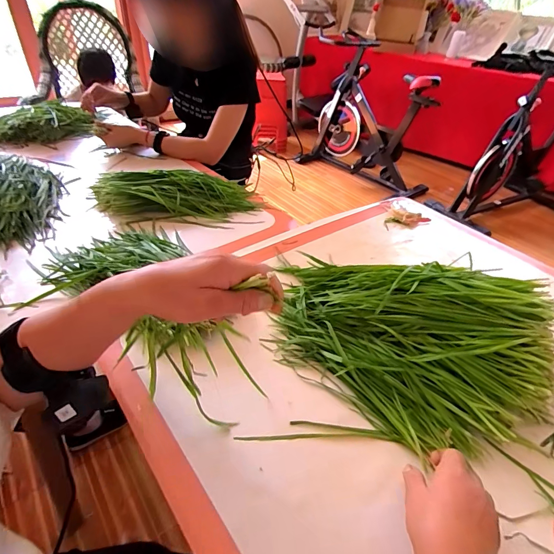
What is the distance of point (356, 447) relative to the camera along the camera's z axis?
0.41 meters

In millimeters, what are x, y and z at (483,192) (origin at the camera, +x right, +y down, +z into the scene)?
(1284, -524, 2229)

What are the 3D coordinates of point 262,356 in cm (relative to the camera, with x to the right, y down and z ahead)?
(-2.1, 11.1, 50.1)

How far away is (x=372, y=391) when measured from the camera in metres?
0.45

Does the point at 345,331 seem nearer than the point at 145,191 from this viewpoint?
Yes

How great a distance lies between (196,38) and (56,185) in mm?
693

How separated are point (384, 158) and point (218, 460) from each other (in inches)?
100.54

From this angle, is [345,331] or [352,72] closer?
[345,331]

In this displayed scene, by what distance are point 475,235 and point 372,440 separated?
590 mm

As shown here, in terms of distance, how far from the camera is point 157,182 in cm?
77.7

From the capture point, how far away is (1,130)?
0.99 meters

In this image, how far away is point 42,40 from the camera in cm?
179.0

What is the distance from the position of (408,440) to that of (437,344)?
0.13 meters

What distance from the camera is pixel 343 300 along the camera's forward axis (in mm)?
534

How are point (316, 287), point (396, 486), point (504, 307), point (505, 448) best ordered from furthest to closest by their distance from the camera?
point (316, 287)
point (504, 307)
point (505, 448)
point (396, 486)

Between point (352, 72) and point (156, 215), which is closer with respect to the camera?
point (156, 215)

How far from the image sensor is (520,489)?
1.259 ft

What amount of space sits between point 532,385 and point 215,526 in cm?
38.3

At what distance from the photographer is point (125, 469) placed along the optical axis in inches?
40.74

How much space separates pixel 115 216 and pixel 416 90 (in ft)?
7.10

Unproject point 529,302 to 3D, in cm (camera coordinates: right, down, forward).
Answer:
(32.6, 3.3, 46.4)

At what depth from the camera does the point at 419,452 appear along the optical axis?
1.320ft

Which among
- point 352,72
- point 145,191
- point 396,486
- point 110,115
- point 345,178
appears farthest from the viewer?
point 345,178
